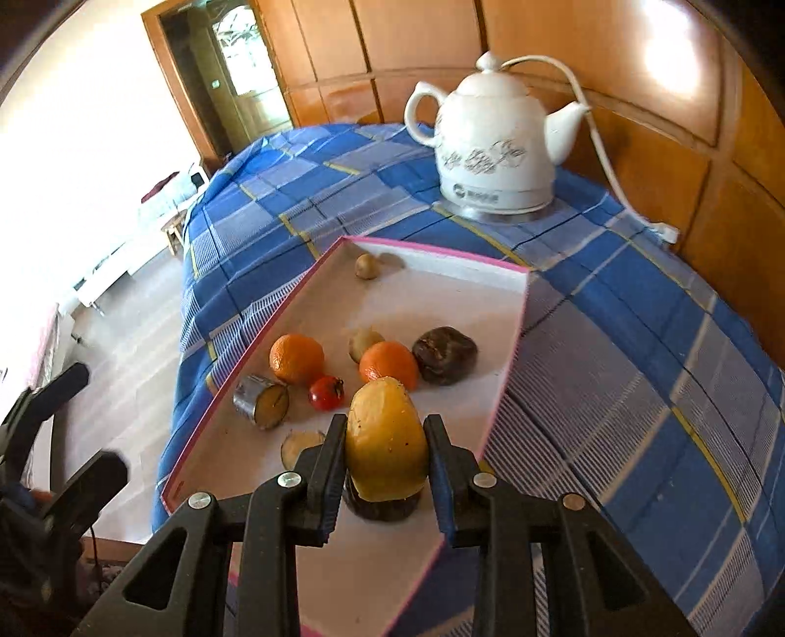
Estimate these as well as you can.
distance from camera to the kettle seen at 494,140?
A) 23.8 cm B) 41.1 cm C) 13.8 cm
A
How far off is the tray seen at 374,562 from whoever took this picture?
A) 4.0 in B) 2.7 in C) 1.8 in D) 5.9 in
D
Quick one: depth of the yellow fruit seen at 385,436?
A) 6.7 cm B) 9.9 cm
B
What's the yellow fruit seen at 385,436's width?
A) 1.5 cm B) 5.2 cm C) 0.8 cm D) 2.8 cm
D
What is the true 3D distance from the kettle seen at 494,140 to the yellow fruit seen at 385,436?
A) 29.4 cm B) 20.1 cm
A
